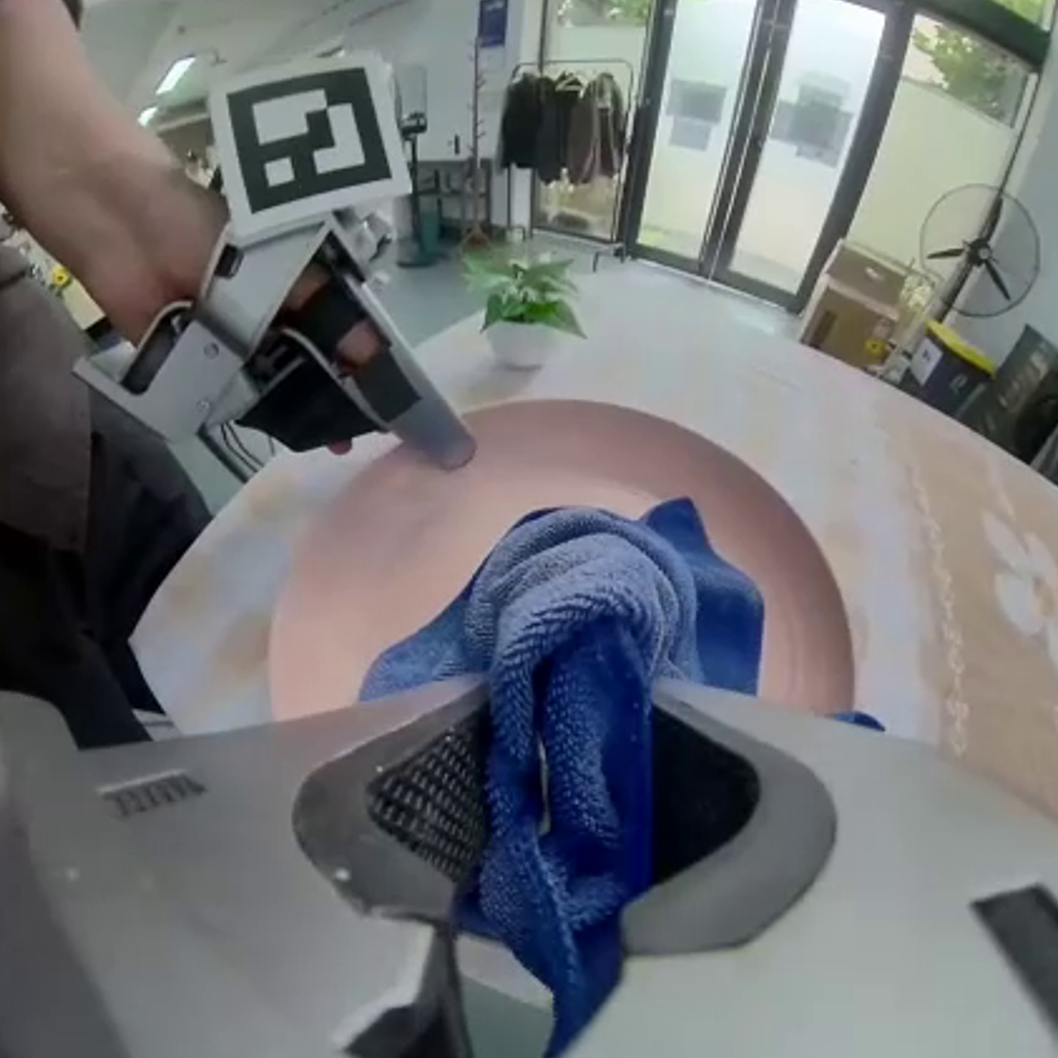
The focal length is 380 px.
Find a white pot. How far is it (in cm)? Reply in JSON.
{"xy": [518, 345], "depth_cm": 29.2}
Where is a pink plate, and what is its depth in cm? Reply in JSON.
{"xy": [408, 534], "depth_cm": 19.4}
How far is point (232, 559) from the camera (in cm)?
17.4
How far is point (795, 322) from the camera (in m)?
2.545
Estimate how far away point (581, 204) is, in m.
2.887
